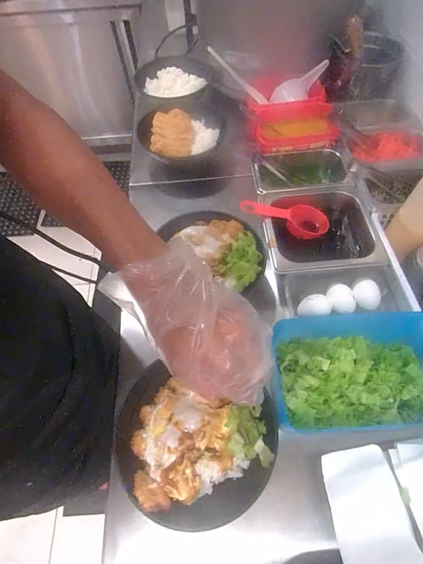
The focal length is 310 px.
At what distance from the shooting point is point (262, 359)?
0.235 m

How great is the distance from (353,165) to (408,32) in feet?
1.835

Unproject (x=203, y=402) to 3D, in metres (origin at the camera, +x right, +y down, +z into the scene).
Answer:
(-0.009, 0.143, 0.365)

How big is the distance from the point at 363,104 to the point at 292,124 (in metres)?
0.175

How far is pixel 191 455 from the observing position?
336mm

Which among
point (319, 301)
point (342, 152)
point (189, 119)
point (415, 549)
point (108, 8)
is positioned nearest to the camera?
point (415, 549)

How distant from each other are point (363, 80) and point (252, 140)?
0.868ft

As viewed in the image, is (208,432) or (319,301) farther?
(319,301)

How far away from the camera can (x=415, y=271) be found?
45.2 cm

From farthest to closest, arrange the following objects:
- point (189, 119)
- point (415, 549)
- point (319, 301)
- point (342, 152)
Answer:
point (189, 119) > point (342, 152) > point (319, 301) > point (415, 549)

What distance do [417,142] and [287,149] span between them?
0.262 m

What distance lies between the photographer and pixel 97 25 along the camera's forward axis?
4.056 ft

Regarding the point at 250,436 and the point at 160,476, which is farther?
the point at 250,436

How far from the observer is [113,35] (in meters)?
1.272

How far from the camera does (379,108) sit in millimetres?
659

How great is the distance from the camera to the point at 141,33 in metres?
1.248

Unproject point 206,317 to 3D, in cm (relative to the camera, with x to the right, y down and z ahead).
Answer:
(-0.4, 2.7, 23.4)

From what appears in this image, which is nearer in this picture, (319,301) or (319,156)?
(319,301)

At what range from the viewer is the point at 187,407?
1.181 feet

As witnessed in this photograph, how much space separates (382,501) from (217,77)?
87.7 centimetres

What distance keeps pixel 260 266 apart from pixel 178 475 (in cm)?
28.5

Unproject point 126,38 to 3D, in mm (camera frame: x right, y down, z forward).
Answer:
(-352, -1013, 1274)

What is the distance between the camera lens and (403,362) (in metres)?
0.407
